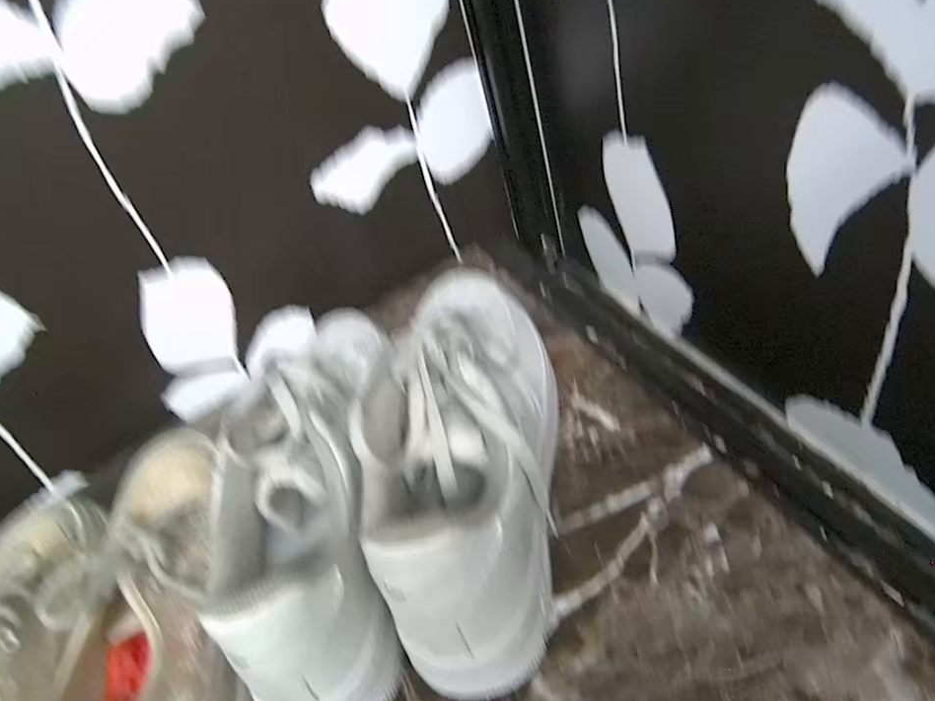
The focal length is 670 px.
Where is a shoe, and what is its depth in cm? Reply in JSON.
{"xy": [454, 414], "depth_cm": 32.8}
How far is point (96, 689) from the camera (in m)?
0.325
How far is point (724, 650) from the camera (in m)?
0.315
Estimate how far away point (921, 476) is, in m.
0.355
